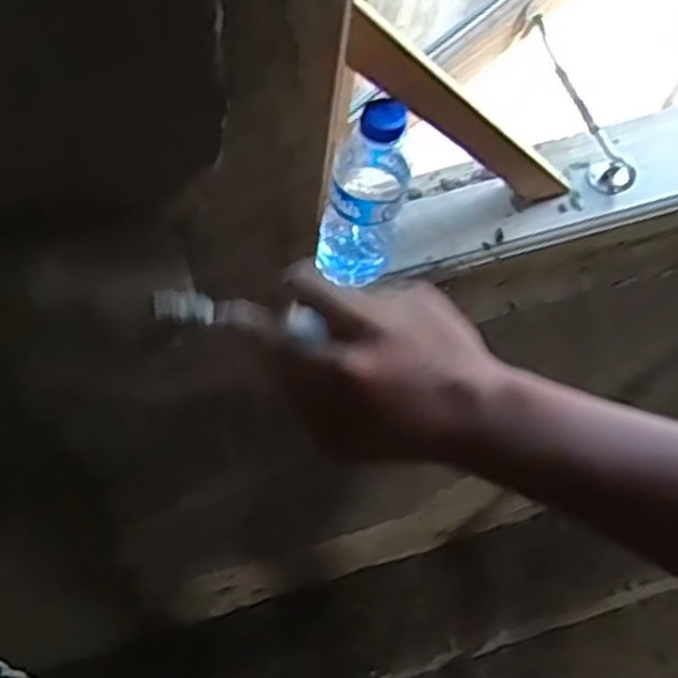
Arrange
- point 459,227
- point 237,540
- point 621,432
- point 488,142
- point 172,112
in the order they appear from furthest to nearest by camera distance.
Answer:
point 237,540 > point 459,227 > point 488,142 > point 621,432 > point 172,112

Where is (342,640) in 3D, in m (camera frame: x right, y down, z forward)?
(-0.001, 0.545, 1.427)

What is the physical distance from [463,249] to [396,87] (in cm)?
19.2

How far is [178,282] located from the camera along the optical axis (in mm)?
473

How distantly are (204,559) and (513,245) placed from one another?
0.62m

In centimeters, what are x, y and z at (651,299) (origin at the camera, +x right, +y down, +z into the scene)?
(29.9, -3.6, 85.0)

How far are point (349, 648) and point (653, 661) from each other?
556 mm

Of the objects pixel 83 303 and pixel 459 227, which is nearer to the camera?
pixel 83 303

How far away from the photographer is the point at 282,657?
1.40m

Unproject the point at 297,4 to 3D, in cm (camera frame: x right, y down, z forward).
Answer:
(-2.3, -16.4, 40.3)

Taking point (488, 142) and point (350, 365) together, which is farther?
point (488, 142)

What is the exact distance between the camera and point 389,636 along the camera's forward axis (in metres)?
1.44

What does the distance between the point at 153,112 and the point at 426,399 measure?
0.684 ft

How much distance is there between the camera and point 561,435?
0.45 m

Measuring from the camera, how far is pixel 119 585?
1.06 m

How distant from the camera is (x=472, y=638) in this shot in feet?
4.74

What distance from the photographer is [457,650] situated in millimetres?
1431

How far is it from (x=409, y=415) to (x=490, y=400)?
4.4 centimetres

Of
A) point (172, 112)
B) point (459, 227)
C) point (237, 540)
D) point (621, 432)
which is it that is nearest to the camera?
point (172, 112)

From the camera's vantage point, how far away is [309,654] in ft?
4.62

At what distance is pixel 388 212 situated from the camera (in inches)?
23.58

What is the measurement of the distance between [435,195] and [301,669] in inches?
38.86

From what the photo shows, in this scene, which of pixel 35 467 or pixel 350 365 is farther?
pixel 35 467
